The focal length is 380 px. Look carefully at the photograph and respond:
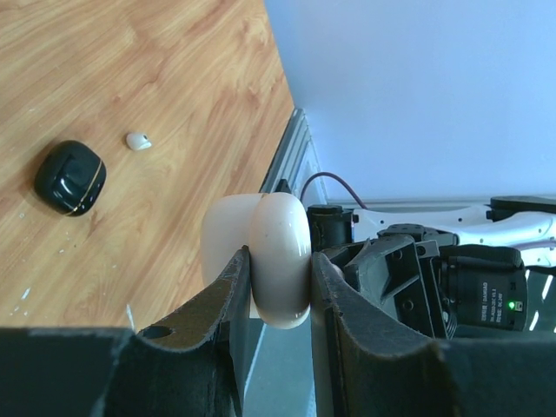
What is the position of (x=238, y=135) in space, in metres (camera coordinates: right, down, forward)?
(-0.058, -0.108, 0.554)

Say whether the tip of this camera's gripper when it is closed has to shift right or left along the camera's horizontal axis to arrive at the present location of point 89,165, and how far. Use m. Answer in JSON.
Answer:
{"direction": "left", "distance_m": 0.143}

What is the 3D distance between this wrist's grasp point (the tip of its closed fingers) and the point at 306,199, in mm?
692

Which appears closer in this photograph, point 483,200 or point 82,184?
point 82,184

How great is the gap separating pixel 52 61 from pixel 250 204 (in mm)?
229

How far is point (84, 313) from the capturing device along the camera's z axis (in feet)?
0.997

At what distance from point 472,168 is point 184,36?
675mm

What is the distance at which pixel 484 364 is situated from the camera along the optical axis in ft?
0.104

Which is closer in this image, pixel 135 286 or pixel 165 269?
pixel 135 286

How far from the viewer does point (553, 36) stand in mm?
600

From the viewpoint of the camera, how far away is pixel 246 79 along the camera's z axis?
57.8cm

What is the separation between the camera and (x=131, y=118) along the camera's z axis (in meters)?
0.355

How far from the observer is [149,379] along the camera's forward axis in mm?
40

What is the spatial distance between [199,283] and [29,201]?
227mm

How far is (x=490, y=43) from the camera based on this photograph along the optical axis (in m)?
0.632

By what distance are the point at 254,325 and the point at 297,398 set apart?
0.280 metres

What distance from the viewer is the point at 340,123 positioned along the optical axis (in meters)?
0.828

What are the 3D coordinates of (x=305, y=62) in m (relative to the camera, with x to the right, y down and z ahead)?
(0.054, -0.288, 0.744)

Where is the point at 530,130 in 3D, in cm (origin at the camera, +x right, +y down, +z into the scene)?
(49.9, -15.4, 72.7)

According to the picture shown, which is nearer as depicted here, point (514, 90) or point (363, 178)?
point (514, 90)

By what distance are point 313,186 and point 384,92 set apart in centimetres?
25.9

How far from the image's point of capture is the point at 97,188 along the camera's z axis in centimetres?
29.1

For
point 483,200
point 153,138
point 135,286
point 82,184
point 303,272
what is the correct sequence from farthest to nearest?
1. point 483,200
2. point 153,138
3. point 135,286
4. point 82,184
5. point 303,272

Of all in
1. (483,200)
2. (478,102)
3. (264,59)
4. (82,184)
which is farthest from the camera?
(483,200)

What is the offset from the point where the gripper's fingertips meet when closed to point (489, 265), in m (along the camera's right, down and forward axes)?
(0.156, 0.024, 0.125)

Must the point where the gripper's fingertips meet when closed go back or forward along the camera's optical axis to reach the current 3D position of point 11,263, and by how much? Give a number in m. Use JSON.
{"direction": "forward", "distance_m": 0.103}

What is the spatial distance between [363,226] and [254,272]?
45.1 centimetres
